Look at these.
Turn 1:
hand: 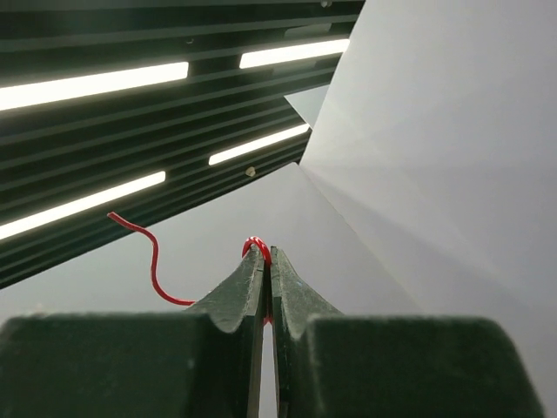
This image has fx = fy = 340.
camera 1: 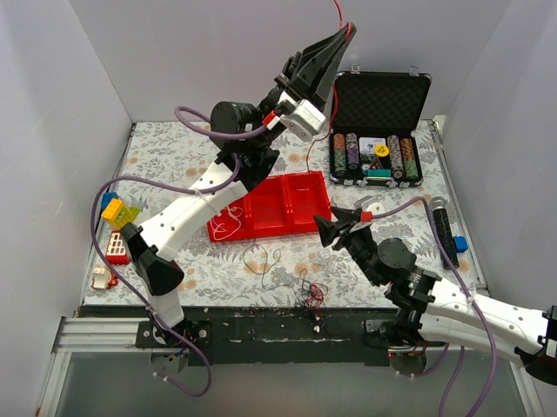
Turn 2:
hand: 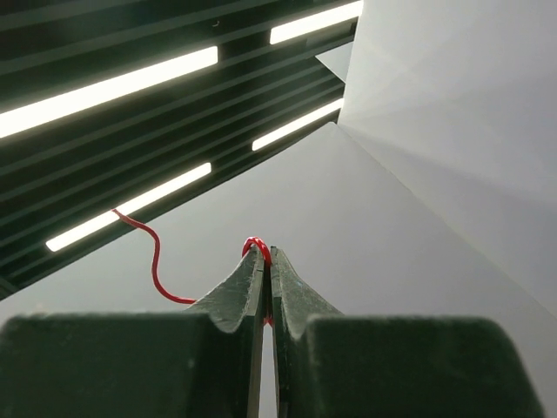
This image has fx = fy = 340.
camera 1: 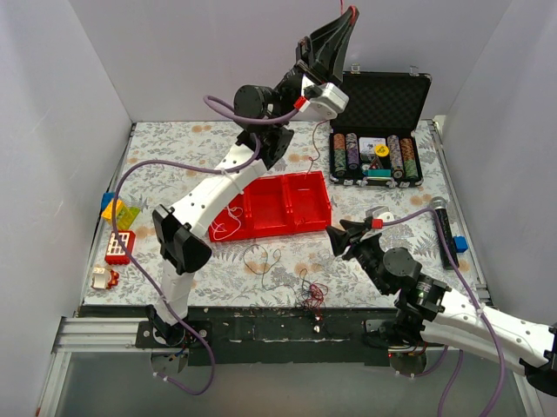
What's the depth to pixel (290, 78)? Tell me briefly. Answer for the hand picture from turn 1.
2.74 m from the camera.
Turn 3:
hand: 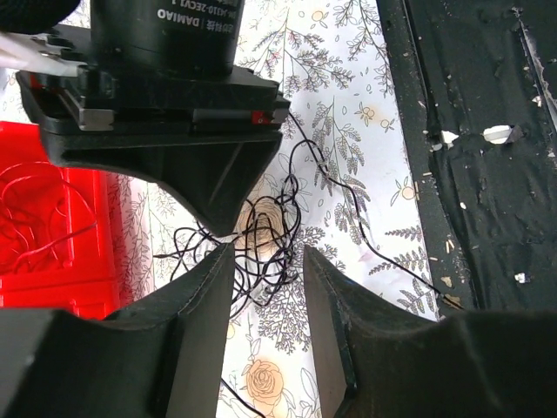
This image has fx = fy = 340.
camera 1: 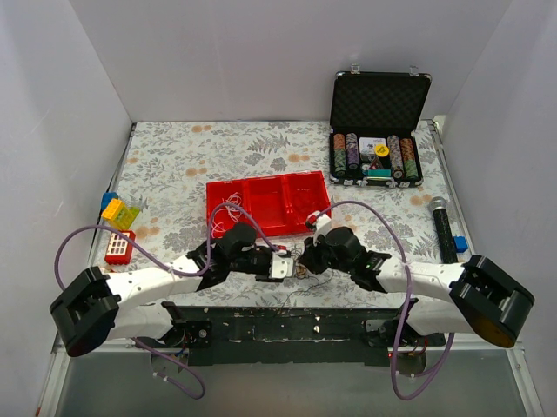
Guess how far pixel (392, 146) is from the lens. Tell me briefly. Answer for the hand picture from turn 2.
0.70 m or so.
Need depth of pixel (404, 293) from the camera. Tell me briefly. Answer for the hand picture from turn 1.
0.79 m, roughly.
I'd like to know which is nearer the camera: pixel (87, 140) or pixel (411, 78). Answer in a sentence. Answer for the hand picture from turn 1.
That would be pixel (411, 78).
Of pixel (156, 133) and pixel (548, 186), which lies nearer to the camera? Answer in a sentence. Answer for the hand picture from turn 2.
Pixel (548, 186) is closer to the camera.
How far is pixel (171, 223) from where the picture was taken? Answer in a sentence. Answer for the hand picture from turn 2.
That's 0.63 m.
